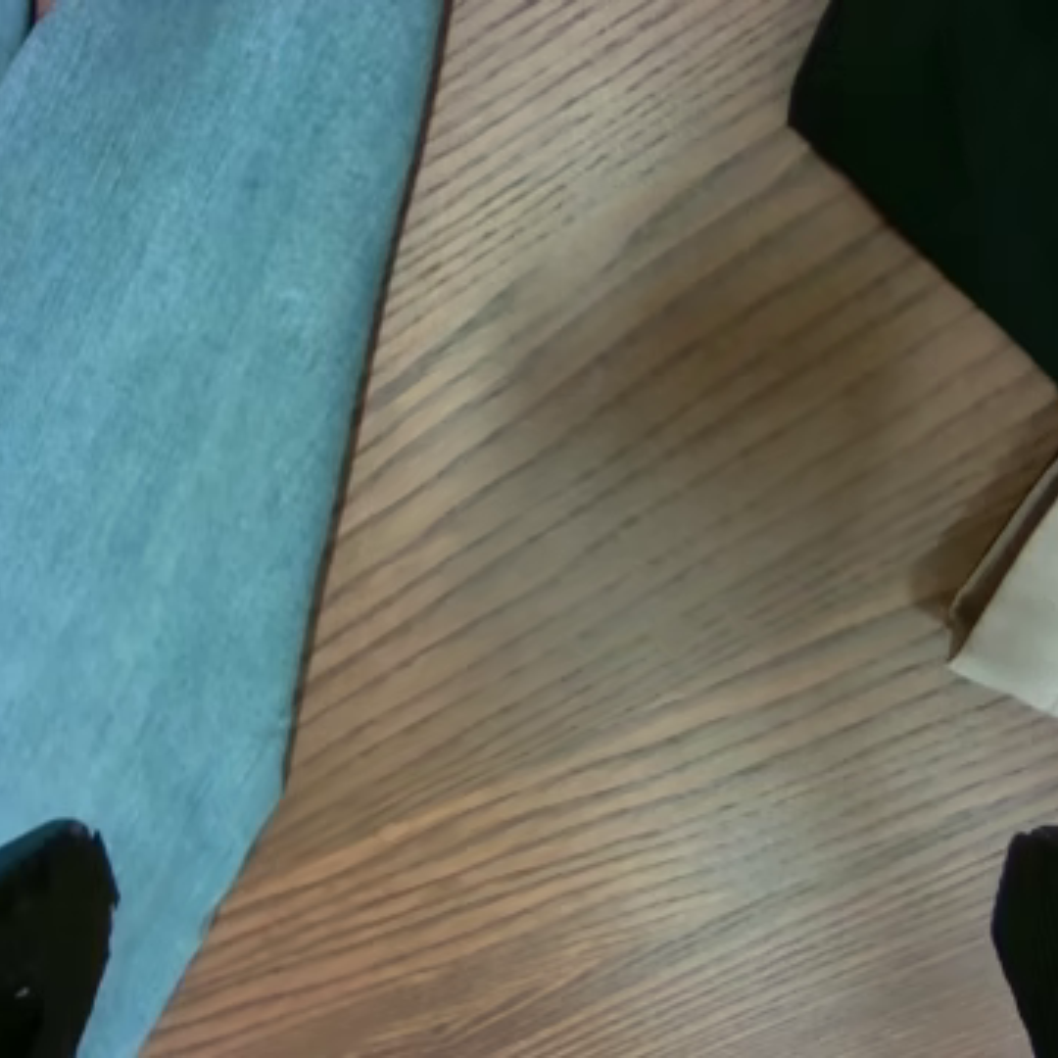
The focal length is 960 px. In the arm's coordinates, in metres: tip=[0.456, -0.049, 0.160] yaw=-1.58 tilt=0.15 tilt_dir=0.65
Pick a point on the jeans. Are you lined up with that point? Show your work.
Jeans: pixel (10, 248)
Going straight down, the gripper lands at: (613, 466)
Offset right in the image ≈ -0.157 m
Offset up in the image ≈ 0.055 m
Image right, in the arm's axes = (cos(yaw), sin(yaw)) = (cos(-1.58), sin(-1.58)) = (-0.009, -1.000)
Image up, in the arm's axes = (-sin(yaw), cos(yaw)) = (1.000, -0.009)
Move = offset right * image right + offset up * image up = -0.157 * (-0.009, -1.000) + 0.055 * (1.000, -0.009) = (0.056, 0.157) m
Target = tip + move = (0.456, -0.049) + (0.056, 0.157) = (0.512, 0.108) m
Length of the move = sqrt(0.056^2 + 0.157^2) = 0.167 m
Lined up (within 0.02 m)? 0.167 >= 0.02, so no
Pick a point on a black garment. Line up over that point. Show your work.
Black garment: pixel (983, 104)
Going straight down, the gripper lands at: (613, 466)
Offset right in the image ≈ 0.078 m
Offset up in the image ≈ 0.087 m
Image right, in the arm's axes = (cos(yaw), sin(yaw)) = (cos(-1.58), sin(-1.58)) = (-0.009, -1.000)
Image up, in the arm's axes = (-sin(yaw), cos(yaw)) = (1.000, -0.009)
Move = offset right * image right + offset up * image up = 0.078 * (-0.009, -1.000) + 0.087 * (1.000, -0.009) = (0.086, -0.079) m
Target = tip + move = (0.456, -0.049) + (0.086, -0.079) = (0.542, -0.128) m
Length of the move = sqrt(0.086^2 + (-0.079)^2) = 0.117 m
Lined up already (within 0.02 m)? 0.117 >= 0.02, so no
